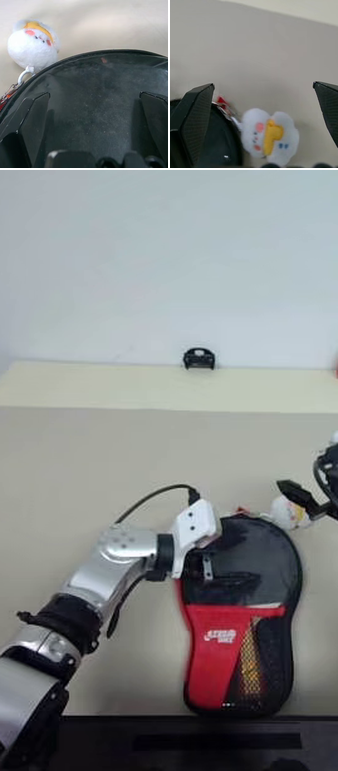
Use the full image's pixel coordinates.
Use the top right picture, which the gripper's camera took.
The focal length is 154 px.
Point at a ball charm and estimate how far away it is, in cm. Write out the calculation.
Position in the image: (269, 141)
Endpoints: (241, 133), (298, 141)
Span in the image = √((298 − 241)² + (141 − 133)²) = 58 px
Real span ≈ 6.3 cm
Distance from the camera = focal length × real span ÷ span in the image = 154 × 6.3 ÷ 58 = 16.7 cm
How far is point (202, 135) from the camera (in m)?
0.079
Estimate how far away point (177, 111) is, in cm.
6.6
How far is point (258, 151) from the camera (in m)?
0.159
